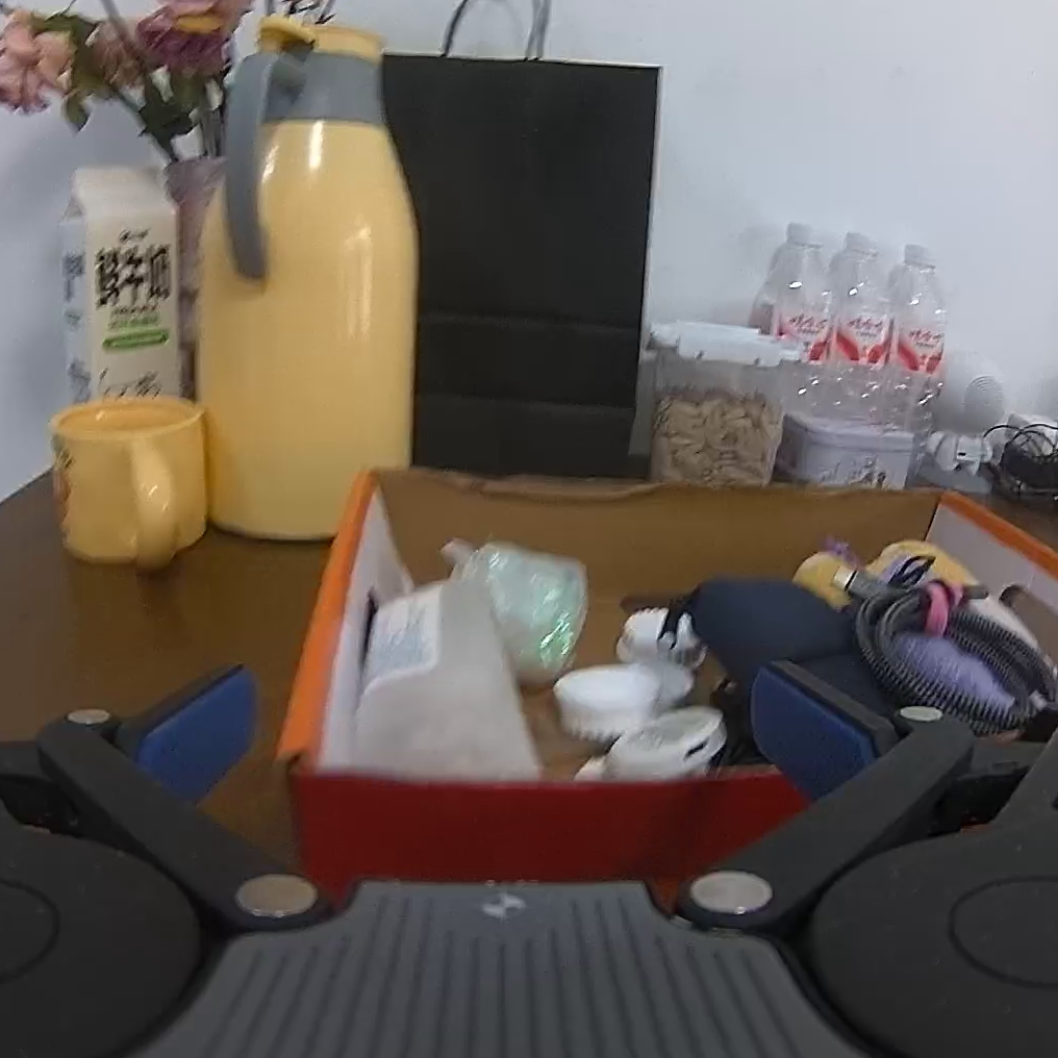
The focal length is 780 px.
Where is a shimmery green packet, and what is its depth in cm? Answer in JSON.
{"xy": [528, 605], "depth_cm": 29.7}
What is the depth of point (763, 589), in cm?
28.9
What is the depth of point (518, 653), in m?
0.29
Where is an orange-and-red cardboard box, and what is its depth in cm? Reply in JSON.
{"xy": [512, 808], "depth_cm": 16.3}
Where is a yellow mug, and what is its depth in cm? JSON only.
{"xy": [127, 480], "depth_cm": 38.5}
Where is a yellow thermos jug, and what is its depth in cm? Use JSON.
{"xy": [304, 303], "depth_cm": 42.1}
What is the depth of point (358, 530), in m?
0.30
